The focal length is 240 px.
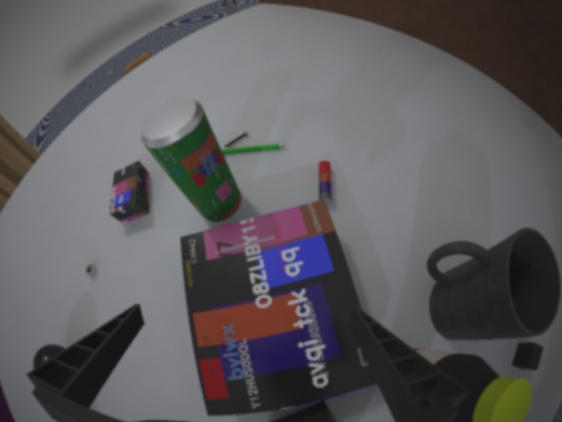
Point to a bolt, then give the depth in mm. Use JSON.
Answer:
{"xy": [237, 138], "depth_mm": 310}

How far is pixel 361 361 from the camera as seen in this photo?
0.14 m

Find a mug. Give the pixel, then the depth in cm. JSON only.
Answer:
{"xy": [487, 288], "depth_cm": 11.6}

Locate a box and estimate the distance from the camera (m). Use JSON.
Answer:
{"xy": [272, 312], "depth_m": 0.168}

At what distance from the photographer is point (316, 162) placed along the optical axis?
286 millimetres

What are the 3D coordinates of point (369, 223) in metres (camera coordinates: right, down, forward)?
(0.095, 0.014, 0.244)

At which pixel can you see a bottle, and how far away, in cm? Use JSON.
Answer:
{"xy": [468, 377], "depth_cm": 7.4}

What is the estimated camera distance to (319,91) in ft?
1.16

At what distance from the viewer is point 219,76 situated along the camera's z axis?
1.334ft

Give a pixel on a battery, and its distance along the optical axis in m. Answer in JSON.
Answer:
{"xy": [325, 181], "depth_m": 0.255}

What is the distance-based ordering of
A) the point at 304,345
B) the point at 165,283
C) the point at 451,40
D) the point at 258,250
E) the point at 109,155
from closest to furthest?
the point at 304,345 → the point at 258,250 → the point at 165,283 → the point at 109,155 → the point at 451,40

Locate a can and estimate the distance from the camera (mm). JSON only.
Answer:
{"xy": [192, 158], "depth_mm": 165}

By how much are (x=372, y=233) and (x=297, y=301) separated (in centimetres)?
11.7

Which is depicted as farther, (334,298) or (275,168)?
(275,168)

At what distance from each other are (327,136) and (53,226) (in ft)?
1.59

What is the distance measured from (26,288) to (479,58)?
3.606ft

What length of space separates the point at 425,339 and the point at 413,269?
2.91 inches

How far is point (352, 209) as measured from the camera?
25.3cm

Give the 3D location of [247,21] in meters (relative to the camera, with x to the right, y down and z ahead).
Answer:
(-0.089, -0.581, 0.564)

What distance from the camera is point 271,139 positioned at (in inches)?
12.20

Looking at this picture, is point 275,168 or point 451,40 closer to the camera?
point 275,168

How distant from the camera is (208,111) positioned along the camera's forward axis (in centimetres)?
35.4

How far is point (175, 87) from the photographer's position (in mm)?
410
